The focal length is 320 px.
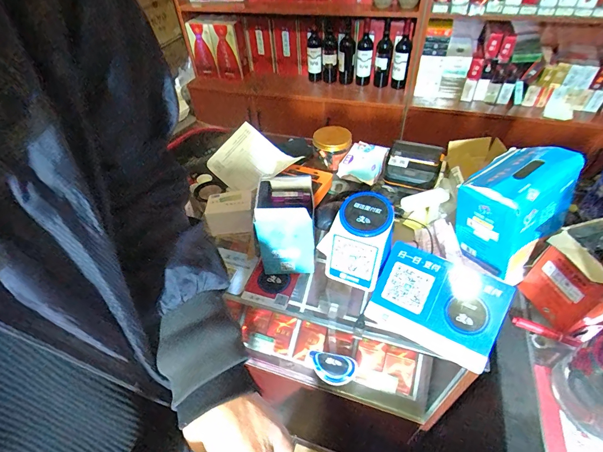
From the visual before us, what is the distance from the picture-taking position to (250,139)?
0.696m

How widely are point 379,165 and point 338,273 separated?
277 mm

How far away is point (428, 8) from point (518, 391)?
1358 millimetres

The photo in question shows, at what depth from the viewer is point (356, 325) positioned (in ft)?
1.519

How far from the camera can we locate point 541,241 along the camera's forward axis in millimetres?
449

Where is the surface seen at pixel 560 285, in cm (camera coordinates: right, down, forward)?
(33.0, 7.6, 41.3)

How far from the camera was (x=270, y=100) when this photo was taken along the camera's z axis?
5.909 ft

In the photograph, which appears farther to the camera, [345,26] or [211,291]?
[345,26]

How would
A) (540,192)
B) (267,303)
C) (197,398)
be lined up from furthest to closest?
(267,303)
(540,192)
(197,398)

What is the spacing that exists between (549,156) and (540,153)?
1.1cm

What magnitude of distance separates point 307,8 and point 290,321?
4.645 feet

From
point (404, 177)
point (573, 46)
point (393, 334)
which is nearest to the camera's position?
point (393, 334)

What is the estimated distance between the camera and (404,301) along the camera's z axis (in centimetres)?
46.2

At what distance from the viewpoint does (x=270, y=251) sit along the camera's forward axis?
0.497 metres

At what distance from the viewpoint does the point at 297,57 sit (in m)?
1.665

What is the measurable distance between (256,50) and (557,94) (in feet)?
4.685

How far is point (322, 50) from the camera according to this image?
62.19 inches

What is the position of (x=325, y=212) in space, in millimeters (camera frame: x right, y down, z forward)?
(45, -24, 595)

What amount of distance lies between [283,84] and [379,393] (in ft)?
5.229

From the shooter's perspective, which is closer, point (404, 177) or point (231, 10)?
point (404, 177)

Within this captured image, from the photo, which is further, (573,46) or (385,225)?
(573,46)

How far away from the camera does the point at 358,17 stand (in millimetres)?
1429

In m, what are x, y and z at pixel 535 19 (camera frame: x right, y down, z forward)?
(0.841, -0.744, 1.167)
